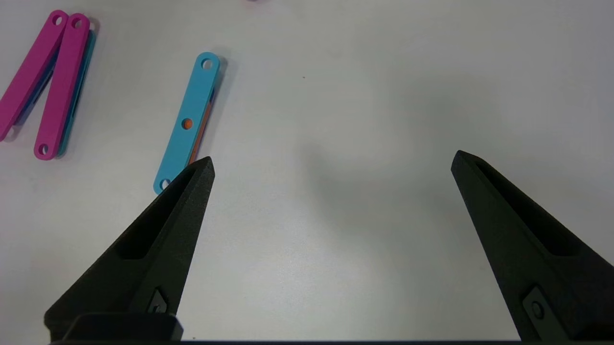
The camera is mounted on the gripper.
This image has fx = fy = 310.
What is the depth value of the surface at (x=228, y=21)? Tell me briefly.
Depth: 10.2 inches.
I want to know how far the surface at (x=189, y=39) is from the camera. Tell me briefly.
Maybe 10.3 inches.
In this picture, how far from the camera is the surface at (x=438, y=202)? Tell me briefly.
About 8.7 inches from the camera.
